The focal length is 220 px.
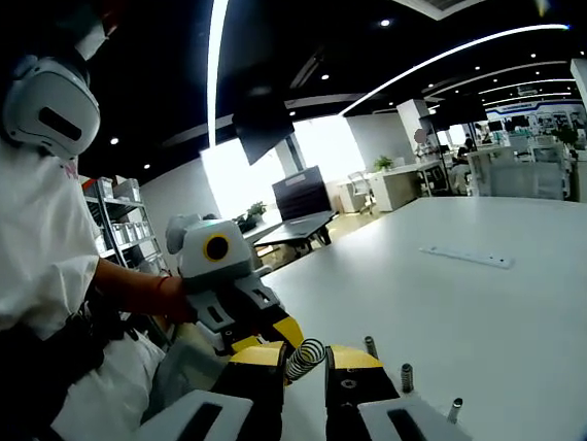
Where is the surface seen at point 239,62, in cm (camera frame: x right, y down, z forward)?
(-79.8, -234.9, 253.3)

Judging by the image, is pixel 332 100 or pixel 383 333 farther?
pixel 332 100

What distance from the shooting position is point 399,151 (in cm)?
533.2

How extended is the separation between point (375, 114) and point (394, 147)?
1.059m

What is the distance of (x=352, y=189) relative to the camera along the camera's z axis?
179.98 inches

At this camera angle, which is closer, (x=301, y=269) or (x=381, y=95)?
(x=301, y=269)

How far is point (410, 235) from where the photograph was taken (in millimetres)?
710

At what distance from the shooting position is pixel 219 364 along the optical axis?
334 millimetres

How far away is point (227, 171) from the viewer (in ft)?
13.886

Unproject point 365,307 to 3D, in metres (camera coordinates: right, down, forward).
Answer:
(0.157, 0.189, 0.433)

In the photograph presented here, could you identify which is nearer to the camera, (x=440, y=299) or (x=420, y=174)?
(x=440, y=299)

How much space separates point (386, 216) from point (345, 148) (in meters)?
4.407

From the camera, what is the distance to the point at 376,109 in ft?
17.190

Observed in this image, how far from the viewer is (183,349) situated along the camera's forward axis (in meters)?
0.295

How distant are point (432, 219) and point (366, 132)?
511.2 cm

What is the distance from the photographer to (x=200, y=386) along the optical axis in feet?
0.827

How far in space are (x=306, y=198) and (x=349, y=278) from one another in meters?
0.579
